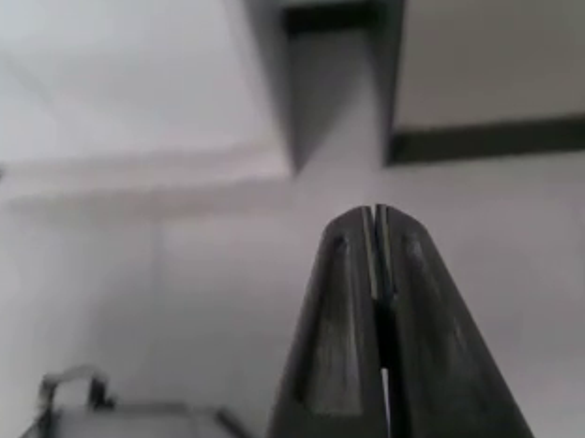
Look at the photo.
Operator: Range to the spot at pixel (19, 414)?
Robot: Roughly 104.9 cm.
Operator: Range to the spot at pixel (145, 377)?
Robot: Roughly 105.8 cm.
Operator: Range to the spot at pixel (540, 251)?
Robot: Roughly 106.0 cm.
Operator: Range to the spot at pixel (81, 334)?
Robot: Roughly 107.2 cm.
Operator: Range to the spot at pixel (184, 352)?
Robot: Roughly 105.7 cm.
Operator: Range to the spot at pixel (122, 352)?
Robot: Roughly 106.4 cm.
